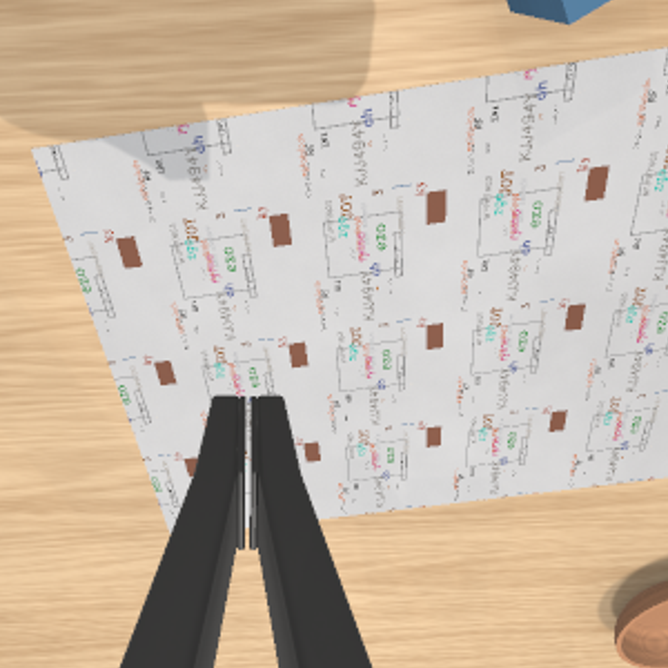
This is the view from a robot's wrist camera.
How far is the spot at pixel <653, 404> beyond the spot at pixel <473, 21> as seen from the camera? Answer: 0.104 meters
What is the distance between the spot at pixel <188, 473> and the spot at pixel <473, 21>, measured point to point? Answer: 0.224 meters
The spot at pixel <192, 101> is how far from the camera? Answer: 0.189 meters
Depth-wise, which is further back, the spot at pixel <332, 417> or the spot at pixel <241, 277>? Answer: the spot at pixel <332, 417>
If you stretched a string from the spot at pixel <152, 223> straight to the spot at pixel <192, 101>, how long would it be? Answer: 0.047 meters
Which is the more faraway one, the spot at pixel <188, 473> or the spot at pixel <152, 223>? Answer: the spot at pixel <188, 473>
